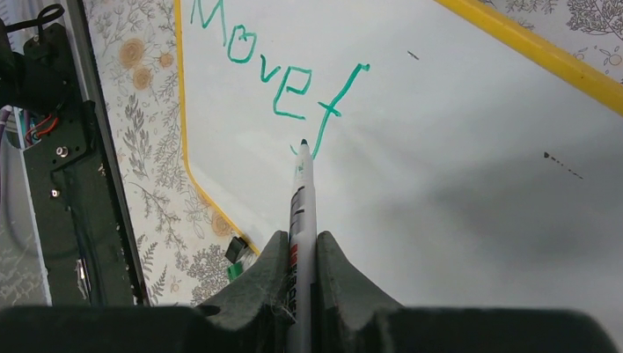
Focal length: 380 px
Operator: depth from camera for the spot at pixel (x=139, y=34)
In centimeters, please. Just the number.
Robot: 48.4
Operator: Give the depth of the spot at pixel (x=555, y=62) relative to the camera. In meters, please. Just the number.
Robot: 0.125
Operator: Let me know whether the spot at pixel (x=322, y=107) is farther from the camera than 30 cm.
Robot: no
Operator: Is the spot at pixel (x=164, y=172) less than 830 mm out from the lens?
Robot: yes
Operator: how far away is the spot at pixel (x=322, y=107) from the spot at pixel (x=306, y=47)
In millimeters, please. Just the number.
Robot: 32
